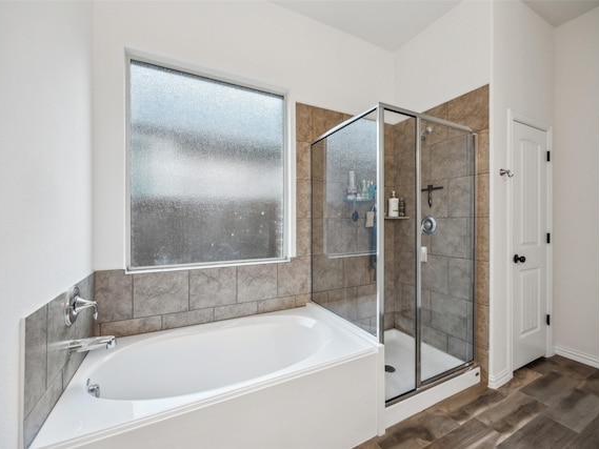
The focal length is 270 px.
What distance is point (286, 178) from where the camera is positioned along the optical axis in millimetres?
2249

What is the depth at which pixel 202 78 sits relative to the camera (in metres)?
2.03

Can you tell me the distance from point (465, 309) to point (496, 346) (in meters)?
0.31

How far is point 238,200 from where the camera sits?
82.8 inches

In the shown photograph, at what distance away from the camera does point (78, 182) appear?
4.64 ft

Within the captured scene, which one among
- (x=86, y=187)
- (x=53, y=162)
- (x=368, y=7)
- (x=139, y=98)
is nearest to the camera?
(x=53, y=162)

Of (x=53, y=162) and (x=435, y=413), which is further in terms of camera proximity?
(x=435, y=413)

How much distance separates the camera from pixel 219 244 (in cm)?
204

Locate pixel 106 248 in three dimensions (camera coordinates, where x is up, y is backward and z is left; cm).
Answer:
(-15, -170, 118)

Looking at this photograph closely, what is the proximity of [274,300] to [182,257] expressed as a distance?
0.76 m

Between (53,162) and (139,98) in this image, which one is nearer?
(53,162)

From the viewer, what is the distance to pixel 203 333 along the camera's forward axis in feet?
5.90

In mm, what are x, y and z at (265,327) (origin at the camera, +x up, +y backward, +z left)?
(-747, -1955, 239)

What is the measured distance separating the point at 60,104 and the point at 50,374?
3.66 ft

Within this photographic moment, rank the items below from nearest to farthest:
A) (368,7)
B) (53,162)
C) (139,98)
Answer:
(53,162)
(139,98)
(368,7)

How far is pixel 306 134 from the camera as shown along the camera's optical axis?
227 centimetres

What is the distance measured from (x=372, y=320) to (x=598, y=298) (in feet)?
6.74

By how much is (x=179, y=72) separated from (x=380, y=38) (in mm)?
1870

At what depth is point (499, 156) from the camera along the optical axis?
1968mm

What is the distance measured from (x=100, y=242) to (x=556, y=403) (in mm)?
3109

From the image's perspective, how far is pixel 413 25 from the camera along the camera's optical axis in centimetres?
238

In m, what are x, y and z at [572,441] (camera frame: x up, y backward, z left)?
(-1.19, -1.42, -1.50)
